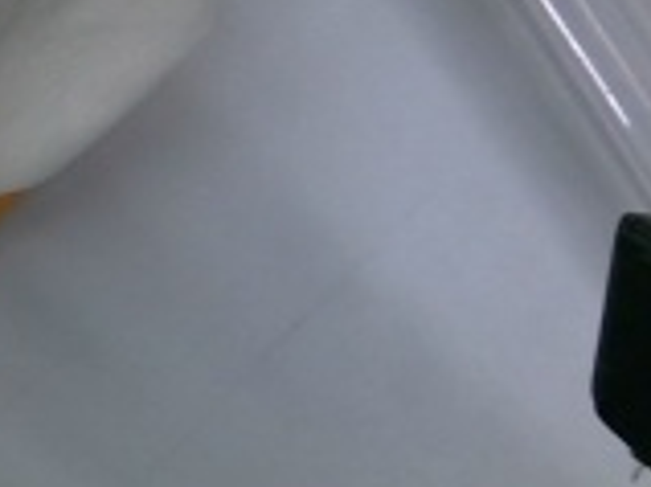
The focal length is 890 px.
Prompt: Quick one: depth of the spot at pixel x=149, y=394? (in cm) Answer in a sentence.
Response: The spot at pixel x=149, y=394 has a depth from the camera of 21.6 cm.

Prompt: Quick one: depth of the spot at pixel x=214, y=444? (in cm) Answer in a sentence.
Response: The spot at pixel x=214, y=444 has a depth from the camera of 22.2 cm.

Prompt: Quick one: depth of the spot at pixel x=436, y=112? (in cm) Answer in a sentence.
Response: The spot at pixel x=436, y=112 has a depth from the camera of 20.9 cm.

Prompt: Quick one: depth of the spot at pixel x=67, y=112? (in cm) Answer in a sentence.
Response: The spot at pixel x=67, y=112 has a depth from the camera of 14.2 cm.

